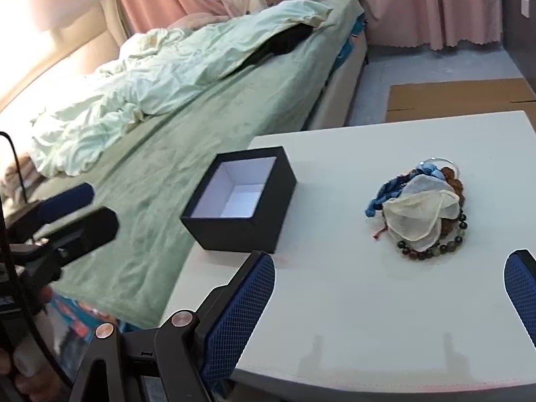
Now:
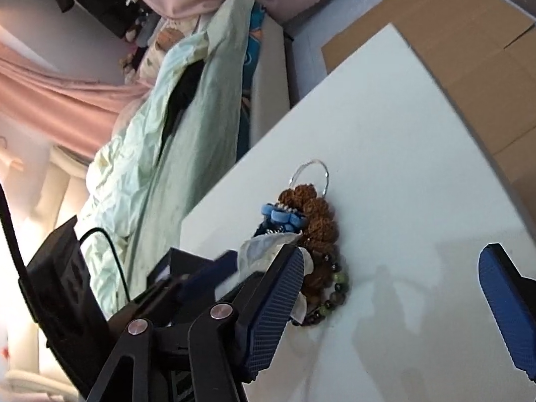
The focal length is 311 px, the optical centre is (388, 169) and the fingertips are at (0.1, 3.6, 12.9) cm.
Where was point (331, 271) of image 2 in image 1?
[460, 226]
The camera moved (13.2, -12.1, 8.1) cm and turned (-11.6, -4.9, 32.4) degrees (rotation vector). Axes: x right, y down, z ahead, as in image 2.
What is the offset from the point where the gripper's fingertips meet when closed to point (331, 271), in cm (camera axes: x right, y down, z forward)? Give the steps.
In image 1: (460, 226)
Lens distortion: small
With the camera's turn undone = (460, 226) rotated by (11.6, 4.9, -32.4) degrees = (490, 110)
Parallax in y = 110 - 271 = -161 px
Pixels from centre = 110 - 169 = -59 px
Depth = (focal length * move down - pixels from centre * move ahead) / parallax = (311 * (-12.1) - (-59) * 8.1) / (-161) = (-3763.1 - (-477.9)) / (-161) = -3285.2 / (-161) = 20.4 cm
Right of the camera: about -3.9 cm
Down from the camera: about 7.0 cm
Offset = (right, down, depth) - fingertips = (-3.9, 7.0, 20.4) - (0.1, 3.6, 12.9) = (-4.0, 3.4, 7.5) cm
Between the fingers? no
